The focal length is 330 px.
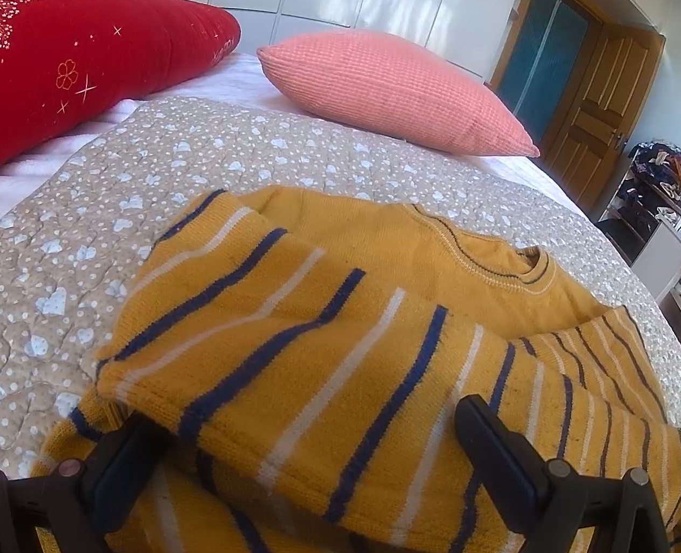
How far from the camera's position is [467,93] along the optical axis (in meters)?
0.40

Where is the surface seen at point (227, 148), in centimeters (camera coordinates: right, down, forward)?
(-10.2, -12.0, 27.8)

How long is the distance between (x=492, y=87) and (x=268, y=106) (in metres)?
2.60

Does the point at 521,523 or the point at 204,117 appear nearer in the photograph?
the point at 521,523

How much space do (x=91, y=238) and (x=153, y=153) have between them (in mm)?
125

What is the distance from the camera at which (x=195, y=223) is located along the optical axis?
5.49 inches

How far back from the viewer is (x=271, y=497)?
0.267 ft

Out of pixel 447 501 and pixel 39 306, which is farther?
pixel 39 306

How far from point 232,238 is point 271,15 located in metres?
2.02

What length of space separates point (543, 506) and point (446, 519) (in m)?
0.03

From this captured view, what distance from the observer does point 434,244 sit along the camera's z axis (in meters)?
0.23

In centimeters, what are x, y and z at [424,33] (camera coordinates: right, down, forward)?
(52.3, -143.6, 153.1)

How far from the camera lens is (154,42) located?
325mm

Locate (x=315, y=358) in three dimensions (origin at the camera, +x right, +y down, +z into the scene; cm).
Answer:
(-0.8, 2.6, 10.2)

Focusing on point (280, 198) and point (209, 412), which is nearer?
point (209, 412)

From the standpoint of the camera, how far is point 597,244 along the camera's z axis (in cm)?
45.1

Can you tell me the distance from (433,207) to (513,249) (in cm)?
8.7

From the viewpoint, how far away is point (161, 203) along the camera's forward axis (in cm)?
20.0

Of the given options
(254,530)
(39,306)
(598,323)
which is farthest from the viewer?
(598,323)

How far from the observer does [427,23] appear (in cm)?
148.6

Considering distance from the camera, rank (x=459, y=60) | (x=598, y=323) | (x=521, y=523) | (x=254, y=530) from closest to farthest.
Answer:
(x=521, y=523) → (x=254, y=530) → (x=598, y=323) → (x=459, y=60)

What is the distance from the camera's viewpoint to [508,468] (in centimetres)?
6.6

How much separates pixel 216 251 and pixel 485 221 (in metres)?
0.28
